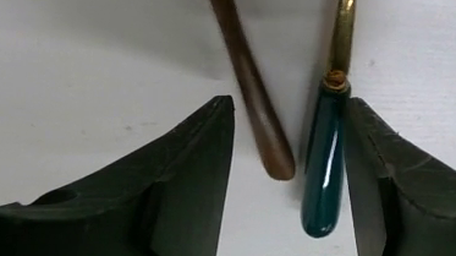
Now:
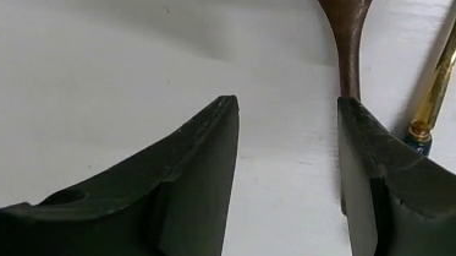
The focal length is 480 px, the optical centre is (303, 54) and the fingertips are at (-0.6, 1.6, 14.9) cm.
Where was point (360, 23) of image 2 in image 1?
out of view
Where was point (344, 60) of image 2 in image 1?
[219, 4]
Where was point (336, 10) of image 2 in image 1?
out of view
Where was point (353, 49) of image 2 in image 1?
out of view
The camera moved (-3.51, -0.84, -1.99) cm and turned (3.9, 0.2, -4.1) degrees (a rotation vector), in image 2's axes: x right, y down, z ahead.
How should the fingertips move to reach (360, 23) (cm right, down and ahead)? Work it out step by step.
Same point in image 1: out of view, so can't triangulate
Depth ≈ 13.8 cm
Right of the camera = (x − centre x) × depth / focal length = (360 − 303) × 13.8 / 480 = 1.6 cm
Down from the camera = (y − centre y) × depth / focal length = (23 − 54) × 13.8 / 480 = -0.9 cm
From the fingertips = (right, down, depth) − fingertips = (1.6, -0.9, 13.8) − (-0.6, 1.6, 14.9) = (2.2, -2.5, -1.1) cm
Between the fingers? no
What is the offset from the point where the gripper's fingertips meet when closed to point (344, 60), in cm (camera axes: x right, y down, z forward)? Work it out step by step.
Same point in image 1: (219, 4)
Lens distortion: small
With the camera's turn undone = (219, 4) rotated by (-3.9, -0.2, 4.1) degrees = (220, 31)
Parallax in x = 220 − 344 = -124 px
Pixels from centre = 220 − 303 = -83 px
Depth = (focal length × move right − pixels from centre × move ahead) / parallax = (480 × (-3.51) − (-83) × (-1.99)) / (-124) = (-1684.8 − 165.17) / (-124) = -1849.97 / (-124) = 14.9 cm
Right of the camera = (x − centre x) × depth / focal length = (344 − 303) × 14.9 / 480 = 1.3 cm
Down from the camera = (y − centre y) × depth / focal length = (60 − 54) × 14.9 / 480 = 0.2 cm
From the fingertips = (right, down, depth) − fingertips = (1.3, 0.2, 14.9) − (-0.6, 1.6, 14.9) = (1.9, -1.4, 0.0) cm
Between the fingers? maybe
